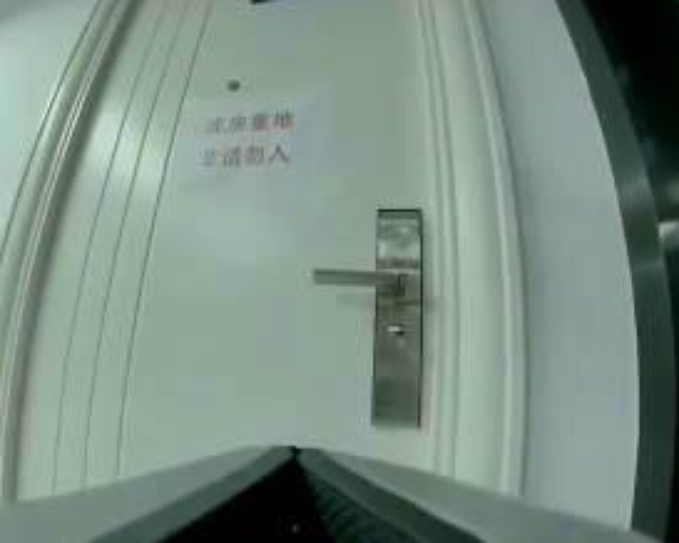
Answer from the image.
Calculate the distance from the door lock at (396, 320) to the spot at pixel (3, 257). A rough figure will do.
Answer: 84 cm
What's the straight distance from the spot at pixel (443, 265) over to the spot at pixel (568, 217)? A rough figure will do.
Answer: 20 cm
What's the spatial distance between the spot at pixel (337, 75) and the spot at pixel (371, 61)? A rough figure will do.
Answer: 8 cm
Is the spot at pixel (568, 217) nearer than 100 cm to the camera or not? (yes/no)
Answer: Yes
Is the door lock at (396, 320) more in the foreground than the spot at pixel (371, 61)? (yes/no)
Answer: Yes
